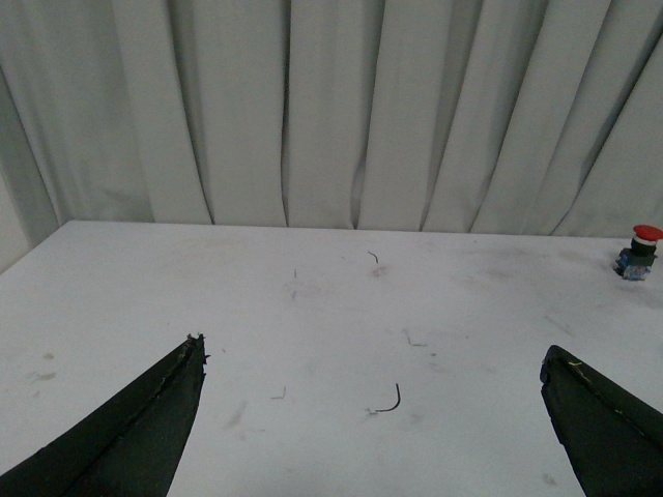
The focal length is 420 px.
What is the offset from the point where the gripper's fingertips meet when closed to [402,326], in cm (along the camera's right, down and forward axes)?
(7.6, 6.6, 39.7)

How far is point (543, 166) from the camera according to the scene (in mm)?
609

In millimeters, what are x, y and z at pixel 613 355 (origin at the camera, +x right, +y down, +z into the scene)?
(324, 116, 471)

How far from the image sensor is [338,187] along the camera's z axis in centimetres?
64.7

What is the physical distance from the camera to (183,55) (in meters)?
0.537

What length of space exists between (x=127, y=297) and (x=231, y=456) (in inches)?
10.87

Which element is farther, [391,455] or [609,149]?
[609,149]

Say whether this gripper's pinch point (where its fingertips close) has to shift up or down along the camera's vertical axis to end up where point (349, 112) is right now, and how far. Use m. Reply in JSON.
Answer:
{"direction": "up", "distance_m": 0.219}

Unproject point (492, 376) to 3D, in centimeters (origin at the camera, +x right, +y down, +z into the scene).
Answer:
(17.0, 12.9, 43.6)

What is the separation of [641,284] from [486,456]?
0.418 meters

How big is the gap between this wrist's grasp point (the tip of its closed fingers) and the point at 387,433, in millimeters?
308

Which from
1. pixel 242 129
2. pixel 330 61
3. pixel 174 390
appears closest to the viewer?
pixel 174 390

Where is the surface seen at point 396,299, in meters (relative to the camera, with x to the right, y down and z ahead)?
(0.085, 0.059, 0.544)

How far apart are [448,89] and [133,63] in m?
0.419

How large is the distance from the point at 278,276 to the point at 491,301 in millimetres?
290

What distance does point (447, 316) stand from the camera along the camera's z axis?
520 millimetres

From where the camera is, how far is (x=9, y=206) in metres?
0.579

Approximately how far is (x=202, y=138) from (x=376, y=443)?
0.471 m

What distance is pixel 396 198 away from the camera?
65.8 centimetres

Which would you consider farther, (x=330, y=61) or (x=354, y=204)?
(x=354, y=204)

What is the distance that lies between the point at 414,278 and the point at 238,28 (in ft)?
1.313

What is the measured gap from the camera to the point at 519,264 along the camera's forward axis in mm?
629

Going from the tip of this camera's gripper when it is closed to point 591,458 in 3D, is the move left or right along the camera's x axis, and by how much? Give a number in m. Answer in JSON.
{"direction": "right", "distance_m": 0.044}

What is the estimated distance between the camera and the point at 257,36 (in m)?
0.518

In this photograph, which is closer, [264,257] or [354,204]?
[264,257]

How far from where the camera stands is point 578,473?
0.087 metres

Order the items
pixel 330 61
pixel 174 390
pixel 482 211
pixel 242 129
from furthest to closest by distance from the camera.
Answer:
1. pixel 482 211
2. pixel 242 129
3. pixel 330 61
4. pixel 174 390
